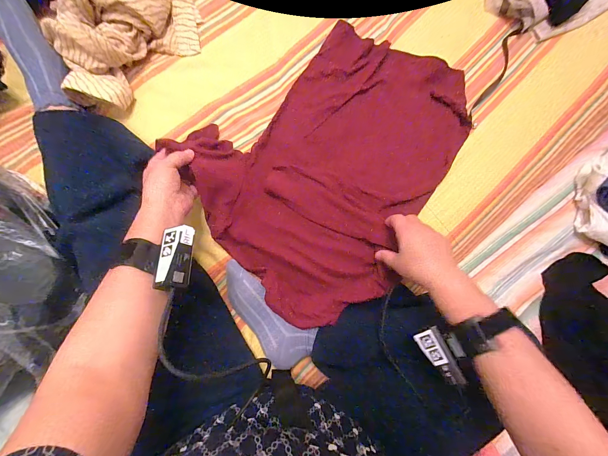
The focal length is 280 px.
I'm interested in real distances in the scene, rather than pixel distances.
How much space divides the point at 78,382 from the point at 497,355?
0.376 meters

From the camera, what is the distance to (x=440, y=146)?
509 mm

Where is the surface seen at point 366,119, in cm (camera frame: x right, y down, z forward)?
(11.3, -19.7, 51.1)

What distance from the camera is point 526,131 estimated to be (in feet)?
1.754

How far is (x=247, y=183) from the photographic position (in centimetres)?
47.9

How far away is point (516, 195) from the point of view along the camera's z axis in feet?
1.771

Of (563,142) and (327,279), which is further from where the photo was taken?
(563,142)

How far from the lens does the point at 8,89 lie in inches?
19.66

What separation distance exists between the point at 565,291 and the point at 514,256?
136mm

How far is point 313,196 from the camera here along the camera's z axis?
0.497 metres

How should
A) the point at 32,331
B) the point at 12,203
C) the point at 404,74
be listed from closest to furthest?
1. the point at 32,331
2. the point at 12,203
3. the point at 404,74

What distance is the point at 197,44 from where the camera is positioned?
521 mm

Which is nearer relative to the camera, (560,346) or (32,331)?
(32,331)

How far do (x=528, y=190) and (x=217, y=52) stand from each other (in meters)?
0.645

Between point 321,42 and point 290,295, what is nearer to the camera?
point 290,295

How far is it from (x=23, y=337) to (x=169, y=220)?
191 millimetres

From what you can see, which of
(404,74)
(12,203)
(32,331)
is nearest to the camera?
(32,331)

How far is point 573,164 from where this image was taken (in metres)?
0.552

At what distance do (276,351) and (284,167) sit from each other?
311mm

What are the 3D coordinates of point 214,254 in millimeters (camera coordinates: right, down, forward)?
(-155, 46, 491)

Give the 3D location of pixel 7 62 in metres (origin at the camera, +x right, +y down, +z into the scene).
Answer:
(-0.531, -0.296, 0.507)

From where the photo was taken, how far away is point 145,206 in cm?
34.8

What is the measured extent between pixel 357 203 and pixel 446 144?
0.197m
